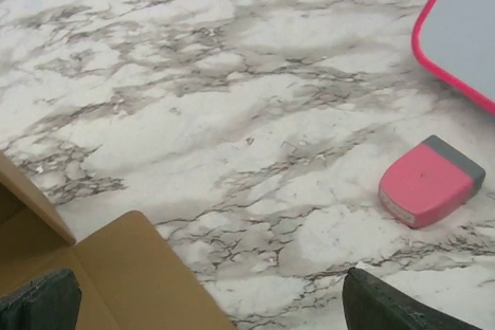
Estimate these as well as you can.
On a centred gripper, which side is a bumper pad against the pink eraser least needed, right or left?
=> Left.
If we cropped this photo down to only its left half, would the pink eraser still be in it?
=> No.
